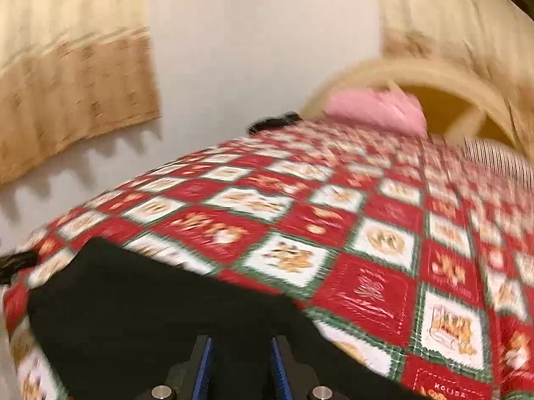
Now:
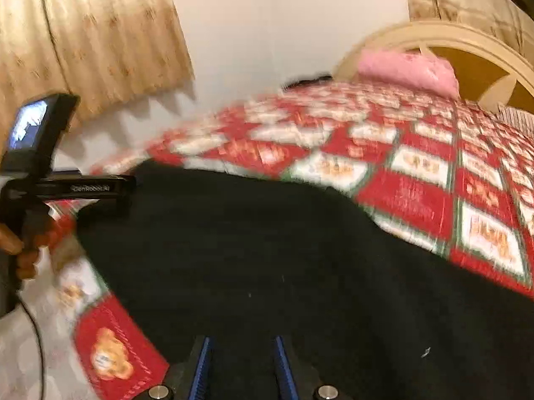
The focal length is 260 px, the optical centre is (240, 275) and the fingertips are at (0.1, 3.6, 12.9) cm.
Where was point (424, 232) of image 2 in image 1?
[380, 341]
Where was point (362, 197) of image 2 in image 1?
[317, 300]
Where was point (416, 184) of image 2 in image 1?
[378, 272]
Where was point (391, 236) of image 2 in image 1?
[344, 355]
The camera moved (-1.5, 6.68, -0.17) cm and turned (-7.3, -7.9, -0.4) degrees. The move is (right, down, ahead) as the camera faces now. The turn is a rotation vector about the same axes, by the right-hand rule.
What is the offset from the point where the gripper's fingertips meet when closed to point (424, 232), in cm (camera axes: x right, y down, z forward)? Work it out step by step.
Match in image 1: (380, 341)
Lens distortion: too large to triangulate
Depth ≈ 17.1 cm
Right of the camera ≈ 15.1 cm
Down from the camera ≈ -3.5 cm
From the fingertips = (right, down, depth) - fingertips = (15.1, -3.5, 17.1) - (0.1, 3.6, 12.9) = (15.0, -7.1, 4.2) cm
Would closing now pinch that exact spot? no
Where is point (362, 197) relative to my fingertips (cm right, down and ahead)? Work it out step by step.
Match in image 1: (317, 300)
Lens distortion: too large to triangulate
Depth ≈ 21.5 cm
Right of the camera ≈ 11.4 cm
Down from the camera ≈ -7.3 cm
From the fingertips = (right, down, depth) - fingertips = (11.4, -7.3, 21.5) - (0.1, 3.6, 12.9) = (11.3, -10.9, 8.6) cm
Would closing now pinch that exact spot? no
